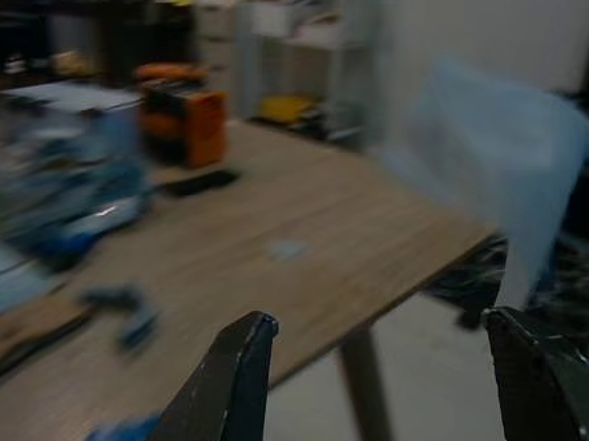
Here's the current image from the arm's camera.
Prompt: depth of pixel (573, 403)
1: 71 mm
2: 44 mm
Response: 1: 71 mm

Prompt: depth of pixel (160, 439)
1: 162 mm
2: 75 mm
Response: 2: 75 mm

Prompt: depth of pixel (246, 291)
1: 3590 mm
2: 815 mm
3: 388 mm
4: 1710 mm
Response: 3: 388 mm

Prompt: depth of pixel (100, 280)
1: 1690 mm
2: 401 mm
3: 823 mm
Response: 2: 401 mm

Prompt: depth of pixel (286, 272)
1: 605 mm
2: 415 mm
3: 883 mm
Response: 2: 415 mm

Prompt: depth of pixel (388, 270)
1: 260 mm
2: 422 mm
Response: 2: 422 mm

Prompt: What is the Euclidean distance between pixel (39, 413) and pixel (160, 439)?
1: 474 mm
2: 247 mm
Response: 2: 247 mm

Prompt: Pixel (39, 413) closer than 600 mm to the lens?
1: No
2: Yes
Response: 2: Yes

